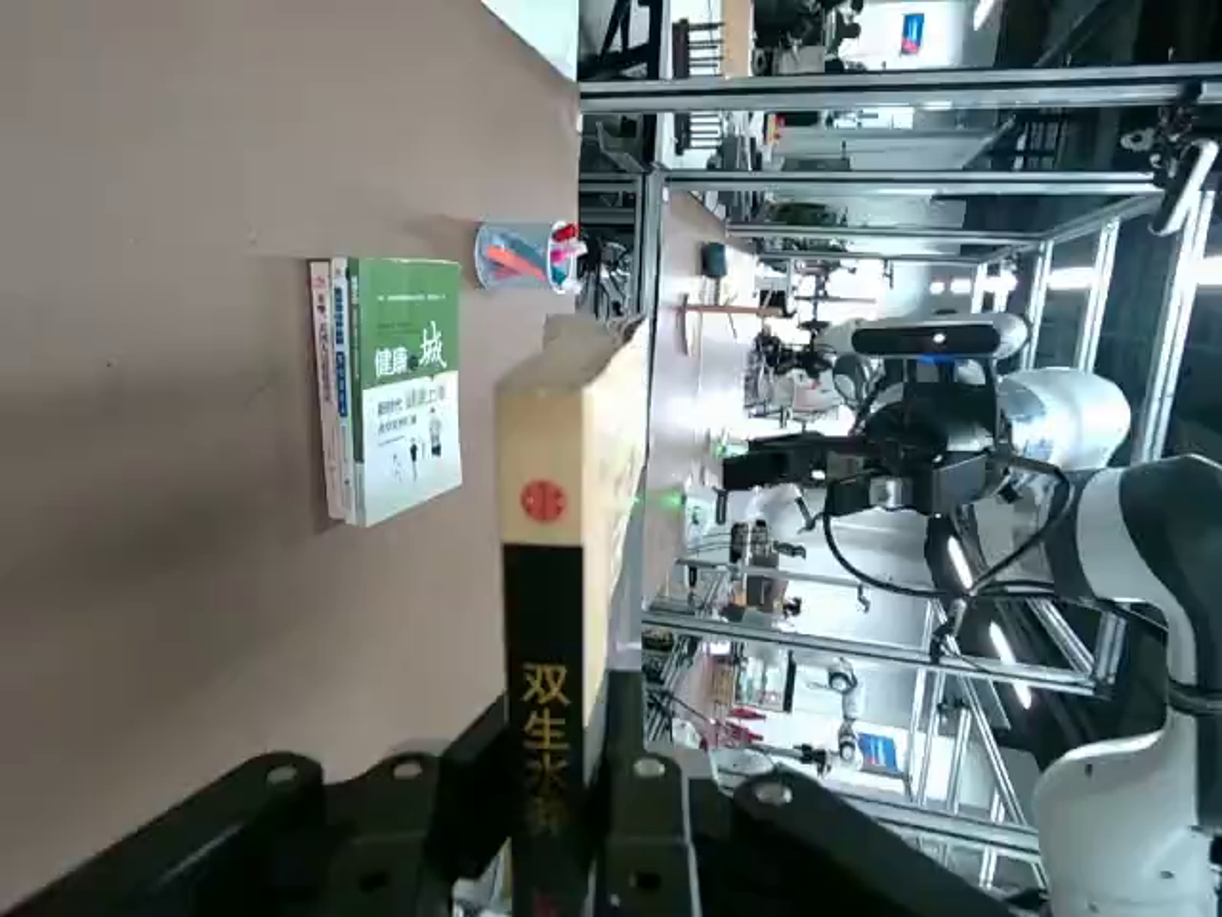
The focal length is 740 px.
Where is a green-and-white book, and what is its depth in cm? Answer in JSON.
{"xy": [401, 297], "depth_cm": 68.1}
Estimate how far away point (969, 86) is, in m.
1.00
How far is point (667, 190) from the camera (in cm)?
185.5
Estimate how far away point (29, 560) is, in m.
0.42
